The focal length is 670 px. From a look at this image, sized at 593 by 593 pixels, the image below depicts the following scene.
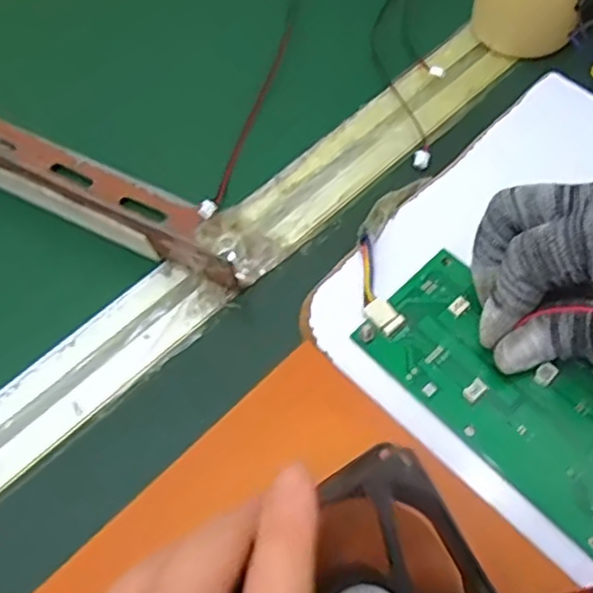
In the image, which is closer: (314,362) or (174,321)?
(314,362)

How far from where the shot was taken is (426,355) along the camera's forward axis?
0.29 meters

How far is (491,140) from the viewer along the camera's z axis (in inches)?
13.74

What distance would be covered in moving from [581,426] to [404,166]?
6.63 inches

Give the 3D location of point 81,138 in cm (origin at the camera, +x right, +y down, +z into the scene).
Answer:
(-17.6, -13.1, 56.7)

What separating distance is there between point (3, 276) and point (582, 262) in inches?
14.83

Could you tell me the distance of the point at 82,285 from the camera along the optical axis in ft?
1.62

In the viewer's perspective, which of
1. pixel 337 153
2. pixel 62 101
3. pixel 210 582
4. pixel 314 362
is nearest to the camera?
pixel 210 582

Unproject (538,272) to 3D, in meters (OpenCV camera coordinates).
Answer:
(0.094, -0.009, 0.250)

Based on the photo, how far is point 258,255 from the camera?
0.35 m

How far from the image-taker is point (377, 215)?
33.0 centimetres

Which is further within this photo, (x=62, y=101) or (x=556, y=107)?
(x=62, y=101)

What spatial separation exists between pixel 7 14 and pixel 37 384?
1.105ft

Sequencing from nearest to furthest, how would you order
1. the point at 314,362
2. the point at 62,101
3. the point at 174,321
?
the point at 314,362 < the point at 174,321 < the point at 62,101

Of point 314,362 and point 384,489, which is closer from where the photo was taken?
point 384,489

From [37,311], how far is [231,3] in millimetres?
302

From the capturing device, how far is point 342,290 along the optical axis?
0.32 m

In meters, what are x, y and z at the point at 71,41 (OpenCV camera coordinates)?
(-0.180, -0.207, 0.552)

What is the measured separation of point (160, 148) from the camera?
59.3cm

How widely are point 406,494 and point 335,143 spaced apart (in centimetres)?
23.2

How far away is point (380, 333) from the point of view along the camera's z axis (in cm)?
29.9

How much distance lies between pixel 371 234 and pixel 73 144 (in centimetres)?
34.1

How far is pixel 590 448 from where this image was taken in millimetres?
267
